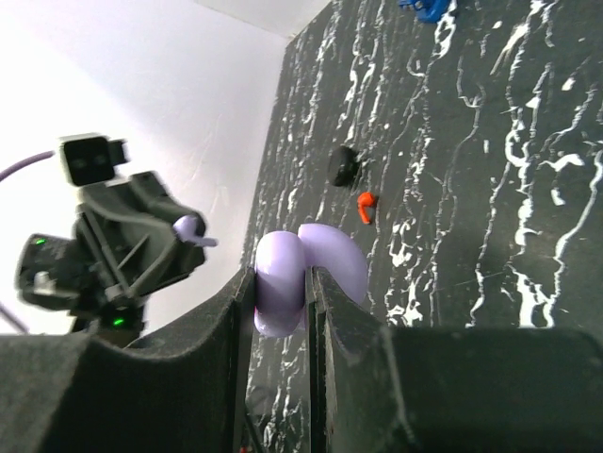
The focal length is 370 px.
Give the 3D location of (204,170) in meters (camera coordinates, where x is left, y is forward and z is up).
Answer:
(0.220, 0.836, 0.134)

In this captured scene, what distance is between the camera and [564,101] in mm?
215

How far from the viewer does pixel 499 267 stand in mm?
235

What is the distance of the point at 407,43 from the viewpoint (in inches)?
15.06

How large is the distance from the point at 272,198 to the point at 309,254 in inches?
22.46

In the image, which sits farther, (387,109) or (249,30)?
(249,30)

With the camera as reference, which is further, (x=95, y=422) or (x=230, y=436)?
(x=230, y=436)

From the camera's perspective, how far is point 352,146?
45.2cm

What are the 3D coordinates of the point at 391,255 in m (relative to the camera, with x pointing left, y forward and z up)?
(-0.082, 0.341, -0.023)

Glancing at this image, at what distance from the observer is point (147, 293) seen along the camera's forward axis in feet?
0.931

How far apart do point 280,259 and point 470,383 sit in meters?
0.112

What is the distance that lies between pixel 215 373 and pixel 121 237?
0.259 m

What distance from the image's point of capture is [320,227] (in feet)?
0.527

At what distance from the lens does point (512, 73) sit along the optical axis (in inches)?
10.00

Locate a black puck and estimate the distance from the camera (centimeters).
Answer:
(344, 167), 42.7 centimeters

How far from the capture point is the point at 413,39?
375mm

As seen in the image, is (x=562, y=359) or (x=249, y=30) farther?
(x=249, y=30)

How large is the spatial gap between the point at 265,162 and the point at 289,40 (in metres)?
0.295
